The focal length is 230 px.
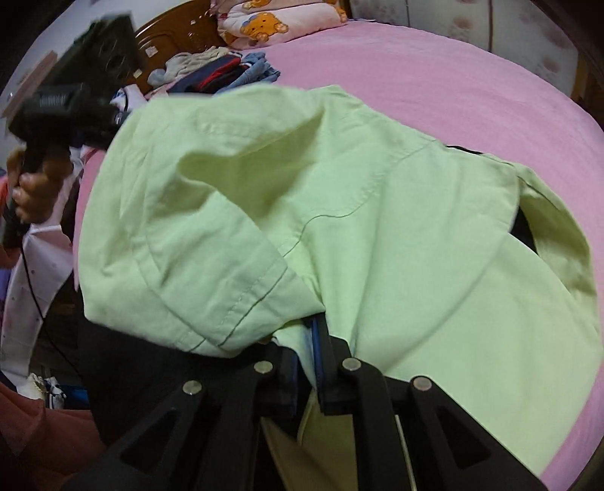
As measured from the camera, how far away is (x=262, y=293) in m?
0.10

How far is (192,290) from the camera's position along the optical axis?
0.344ft

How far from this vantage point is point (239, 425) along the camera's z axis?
48 mm

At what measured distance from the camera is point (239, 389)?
0.207 ft

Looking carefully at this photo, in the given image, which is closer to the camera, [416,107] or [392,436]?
[392,436]

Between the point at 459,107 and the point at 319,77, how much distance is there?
32.0 cm

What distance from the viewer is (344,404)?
6.5 centimetres

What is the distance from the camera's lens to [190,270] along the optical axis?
0.10m

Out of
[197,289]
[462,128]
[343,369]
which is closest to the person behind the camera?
[343,369]

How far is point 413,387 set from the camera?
0.06 metres

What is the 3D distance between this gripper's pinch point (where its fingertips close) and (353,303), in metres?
0.03

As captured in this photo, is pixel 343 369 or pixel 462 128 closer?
pixel 343 369

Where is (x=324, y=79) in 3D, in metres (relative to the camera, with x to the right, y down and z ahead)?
(0.049, -0.412, 0.411)

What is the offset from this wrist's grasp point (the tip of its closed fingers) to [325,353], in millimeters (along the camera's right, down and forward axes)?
(8, 1, -42)

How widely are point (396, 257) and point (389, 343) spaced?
0.185 ft

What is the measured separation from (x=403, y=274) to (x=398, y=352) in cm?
4.9

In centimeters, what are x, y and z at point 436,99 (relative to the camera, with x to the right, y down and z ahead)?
(24.8, -29.7, 30.1)

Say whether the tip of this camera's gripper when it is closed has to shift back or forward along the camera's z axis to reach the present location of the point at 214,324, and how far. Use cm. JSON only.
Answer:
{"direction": "back", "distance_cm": 2.4}

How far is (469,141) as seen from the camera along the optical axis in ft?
0.79

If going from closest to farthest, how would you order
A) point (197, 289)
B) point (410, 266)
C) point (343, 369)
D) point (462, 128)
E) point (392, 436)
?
point (392, 436) → point (343, 369) → point (197, 289) → point (410, 266) → point (462, 128)

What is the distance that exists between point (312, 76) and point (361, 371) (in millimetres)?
601

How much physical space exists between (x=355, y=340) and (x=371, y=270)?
0.05 metres

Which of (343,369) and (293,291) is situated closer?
(343,369)

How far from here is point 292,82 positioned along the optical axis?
435mm

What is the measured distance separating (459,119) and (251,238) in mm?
391

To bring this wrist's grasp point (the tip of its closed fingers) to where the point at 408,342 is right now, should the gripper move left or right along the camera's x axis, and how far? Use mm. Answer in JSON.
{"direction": "right", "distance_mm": 60}

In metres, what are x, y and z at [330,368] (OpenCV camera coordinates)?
(0.010, 0.040, 0.078)
